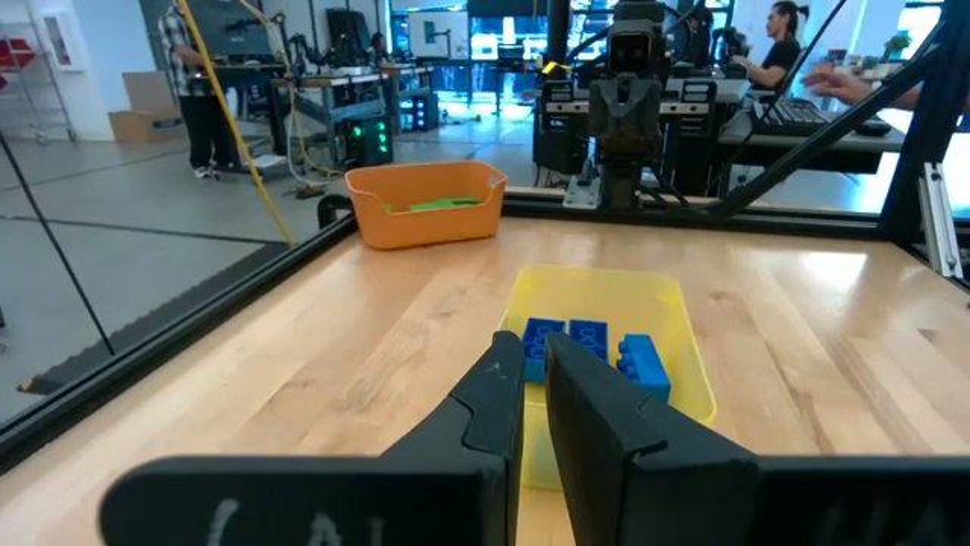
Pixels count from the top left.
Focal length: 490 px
depth from camera for the yellow bin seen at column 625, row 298
Report lengths in centimetres. Number only.
Answer: 40.7
Based on the wrist camera, what up or down move of the end effector aligns it with the blue block seen at column 641, row 366 (centimetres)?
Answer: 11.8 down
if the hand moves 10 centimetres straight ahead, does it still fall short of the blue block seen at column 641, row 366
Yes or no?
Answer: Yes.
Left or right: where is the yellow bin relative to the jaws?
Answer: right
